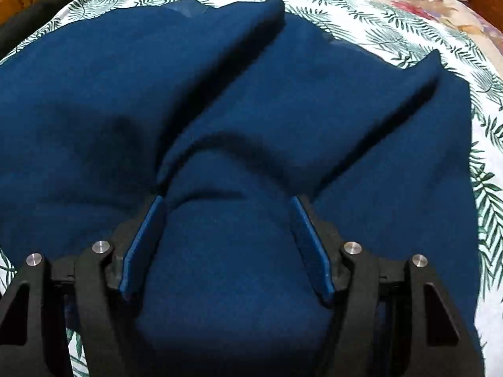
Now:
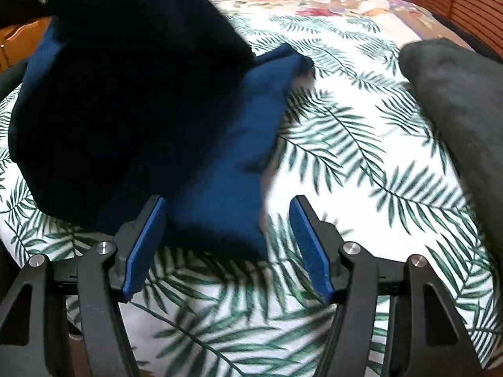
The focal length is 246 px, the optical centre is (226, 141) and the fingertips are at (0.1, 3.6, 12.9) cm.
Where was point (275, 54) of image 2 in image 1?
[432, 72]
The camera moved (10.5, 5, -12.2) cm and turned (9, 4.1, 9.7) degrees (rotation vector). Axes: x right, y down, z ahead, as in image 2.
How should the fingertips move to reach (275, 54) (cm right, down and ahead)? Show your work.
In image 1: (432, 72)
Lens distortion: too large to triangulate
Estimated depth ≈ 30.6 cm
Right of the camera ≈ 6.6 cm
Down from the camera ≈ -11.5 cm
Offset = (right, down, depth) - fingertips = (6.6, -11.5, 30.6) - (0.1, 3.6, 12.9) = (6.5, -15.1, 17.7) cm
Between the fingers? no
